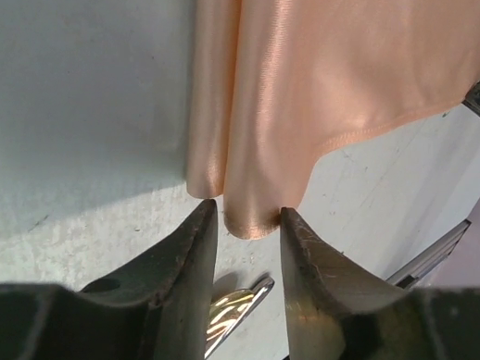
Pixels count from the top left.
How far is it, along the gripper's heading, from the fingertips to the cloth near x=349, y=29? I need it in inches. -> 2.8
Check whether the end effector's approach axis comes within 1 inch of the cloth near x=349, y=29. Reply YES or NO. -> NO
